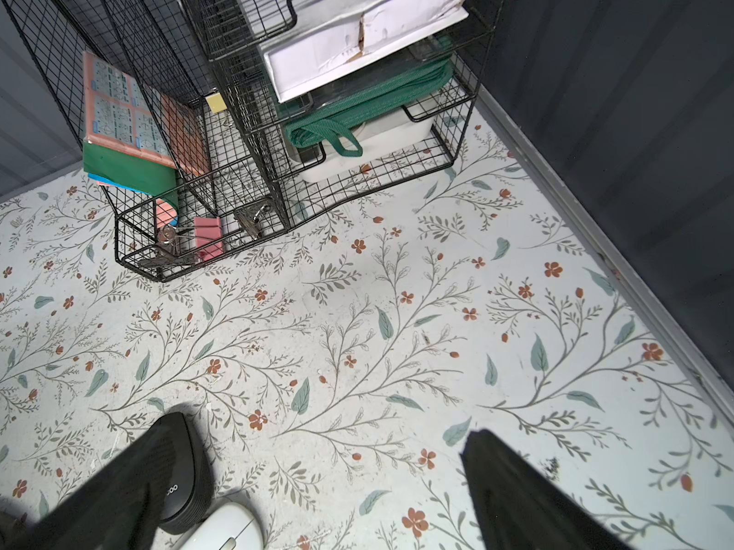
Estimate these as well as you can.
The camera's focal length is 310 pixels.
range to the white mouse seen at x=229, y=530:
27.0 cm
gripper move to the black mouse seen at x=189, y=493 (L/R, U/D, F/B):
Left 12.3 cm; down 20.9 cm; forward 10.3 cm
the white mouse seen at x=229, y=530 left or right of hand:
Left
